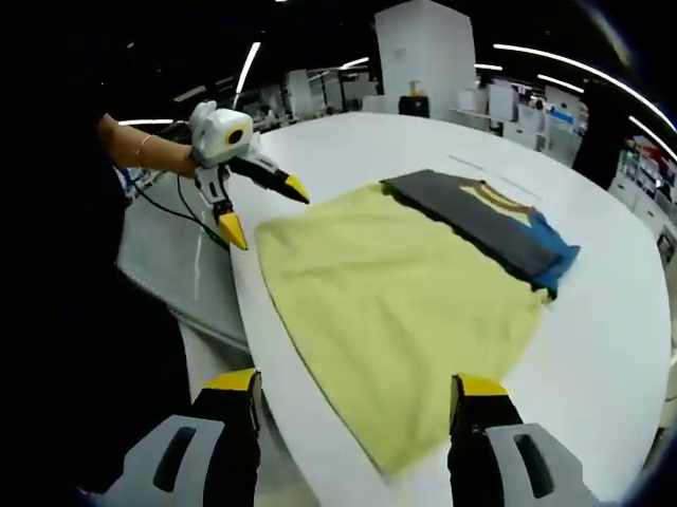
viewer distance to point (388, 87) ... 238.2 cm.
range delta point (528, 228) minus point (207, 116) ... 8.4 cm.
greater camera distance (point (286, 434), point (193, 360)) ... Point (193, 360).
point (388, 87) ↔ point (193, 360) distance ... 357.0 cm.
